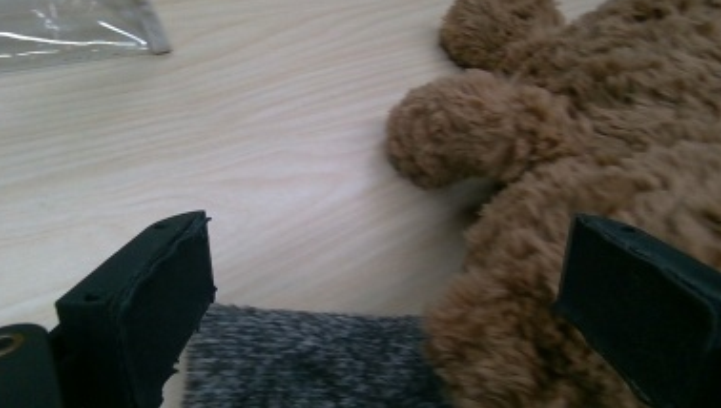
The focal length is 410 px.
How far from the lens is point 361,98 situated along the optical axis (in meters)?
0.275

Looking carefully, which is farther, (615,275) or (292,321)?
(292,321)

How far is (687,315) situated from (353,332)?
0.123 metres

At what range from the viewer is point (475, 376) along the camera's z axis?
140mm

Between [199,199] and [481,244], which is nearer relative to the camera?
[481,244]

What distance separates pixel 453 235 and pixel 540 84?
0.094 m

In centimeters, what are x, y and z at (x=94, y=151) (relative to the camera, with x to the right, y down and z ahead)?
(-13.6, -2.7, 20.5)

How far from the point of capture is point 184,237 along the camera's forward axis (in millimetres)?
82

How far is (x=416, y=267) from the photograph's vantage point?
22.3cm

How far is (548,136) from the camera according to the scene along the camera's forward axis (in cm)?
18.8

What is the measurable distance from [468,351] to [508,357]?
0.046 feet

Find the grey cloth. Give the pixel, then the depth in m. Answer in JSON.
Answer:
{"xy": [317, 378], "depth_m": 0.161}

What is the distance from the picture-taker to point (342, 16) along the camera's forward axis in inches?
12.24

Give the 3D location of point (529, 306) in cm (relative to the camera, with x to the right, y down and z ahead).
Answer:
(5.6, 3.4, 13.7)

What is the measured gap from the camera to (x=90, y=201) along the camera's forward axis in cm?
19.3

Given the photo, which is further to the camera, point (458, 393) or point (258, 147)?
point (258, 147)

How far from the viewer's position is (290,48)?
280mm

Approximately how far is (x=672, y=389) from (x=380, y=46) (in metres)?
0.282
